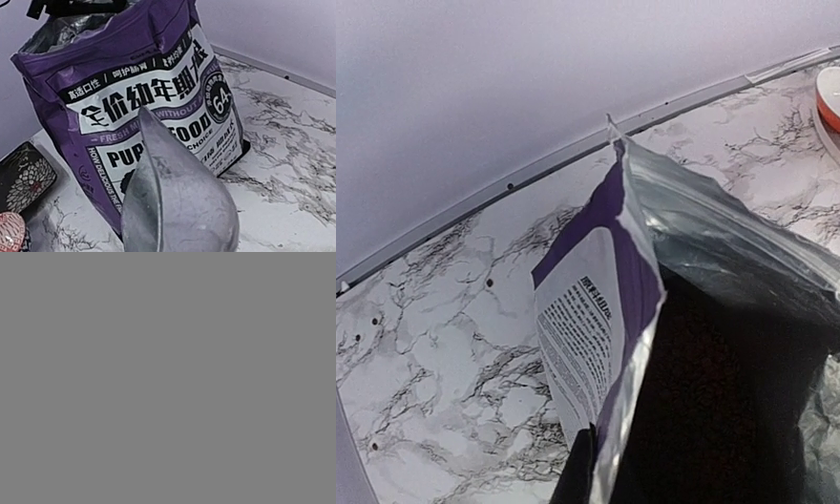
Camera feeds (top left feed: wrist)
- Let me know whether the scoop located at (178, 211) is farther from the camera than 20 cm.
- No.
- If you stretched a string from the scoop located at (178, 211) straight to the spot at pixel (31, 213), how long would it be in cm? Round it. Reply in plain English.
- Close to 54 cm.
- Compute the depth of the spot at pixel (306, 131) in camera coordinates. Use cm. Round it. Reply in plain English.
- About 52 cm.
